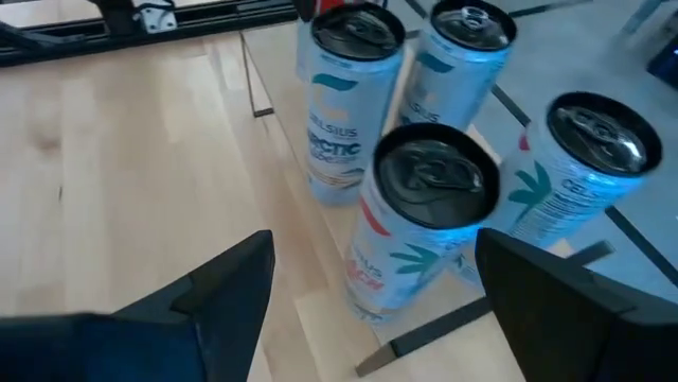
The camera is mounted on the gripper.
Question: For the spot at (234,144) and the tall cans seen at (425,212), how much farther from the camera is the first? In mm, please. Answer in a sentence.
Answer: Depth difference is 386mm.

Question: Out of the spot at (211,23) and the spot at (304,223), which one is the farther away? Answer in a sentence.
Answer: The spot at (211,23) lies farther out.

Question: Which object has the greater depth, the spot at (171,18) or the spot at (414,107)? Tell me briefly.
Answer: Looks like the spot at (171,18).

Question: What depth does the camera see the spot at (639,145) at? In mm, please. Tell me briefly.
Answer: Depth: 161mm.

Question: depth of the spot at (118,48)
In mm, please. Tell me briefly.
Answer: About 613mm from the camera.

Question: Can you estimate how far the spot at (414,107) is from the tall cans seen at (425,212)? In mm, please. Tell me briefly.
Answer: Estimated: 133mm.

